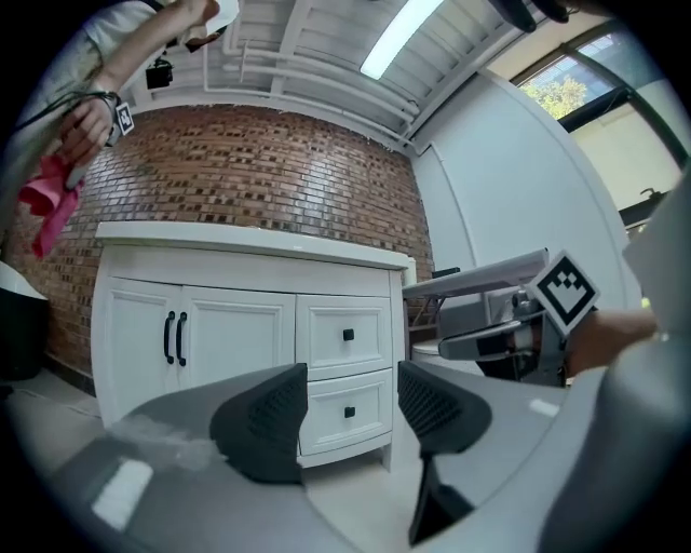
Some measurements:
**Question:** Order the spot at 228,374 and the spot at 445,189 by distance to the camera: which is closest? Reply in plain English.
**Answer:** Going with the spot at 228,374.

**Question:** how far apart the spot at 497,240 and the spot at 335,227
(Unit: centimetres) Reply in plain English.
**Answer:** About 107.3cm apart.

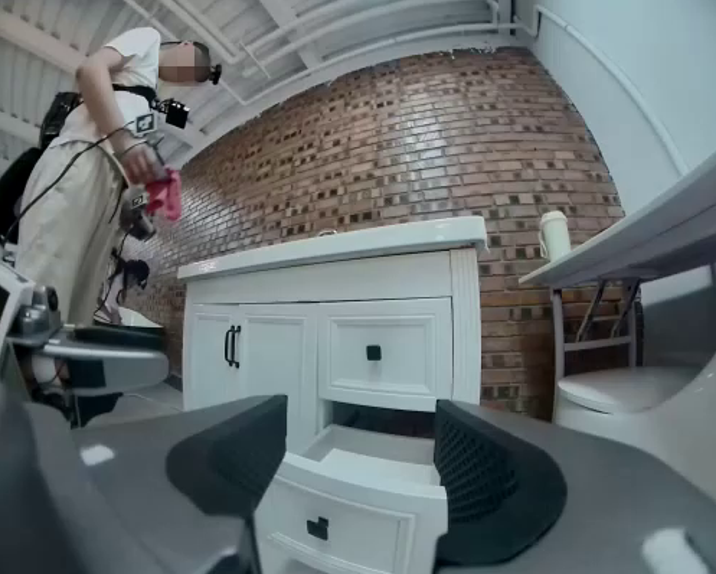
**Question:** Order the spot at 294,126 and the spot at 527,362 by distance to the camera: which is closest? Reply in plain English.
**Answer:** Going with the spot at 527,362.

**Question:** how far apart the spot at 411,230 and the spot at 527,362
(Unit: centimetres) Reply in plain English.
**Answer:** About 70.0cm apart.

